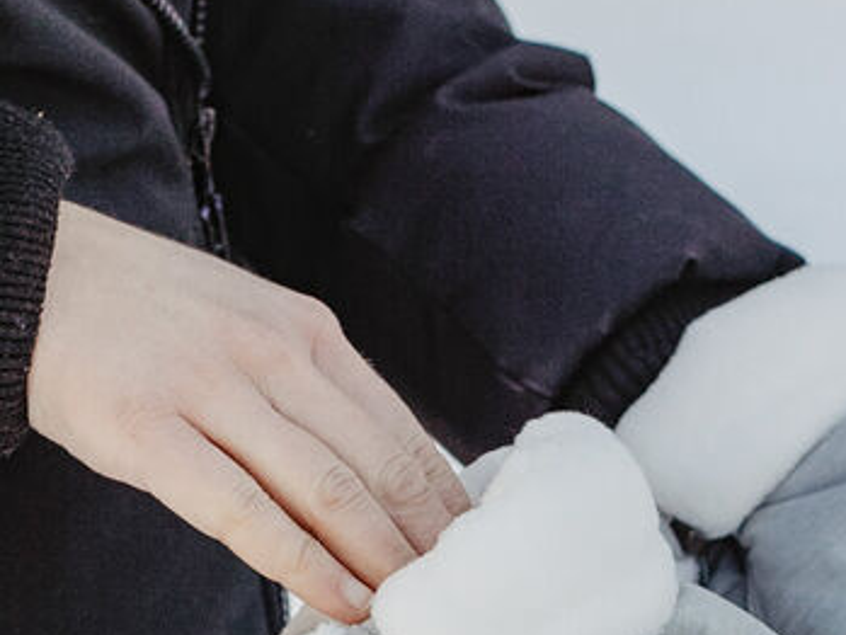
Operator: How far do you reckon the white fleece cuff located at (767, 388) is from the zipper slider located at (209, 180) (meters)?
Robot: ~0.197m
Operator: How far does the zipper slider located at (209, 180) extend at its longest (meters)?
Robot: ~0.050m
